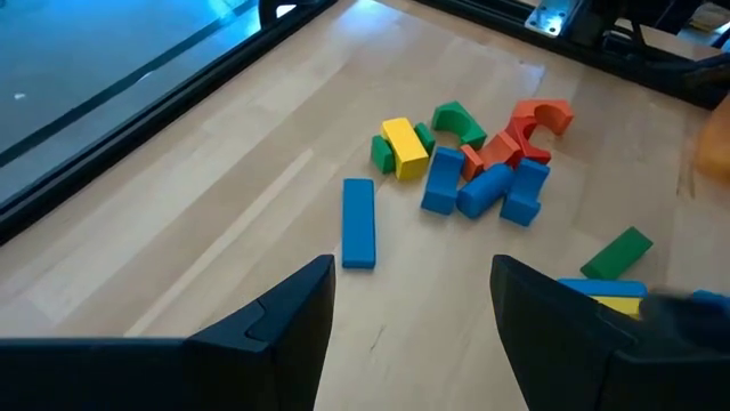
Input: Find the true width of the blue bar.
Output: 30 mm
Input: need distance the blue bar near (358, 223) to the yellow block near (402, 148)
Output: 93 mm
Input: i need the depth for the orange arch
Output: 449 mm
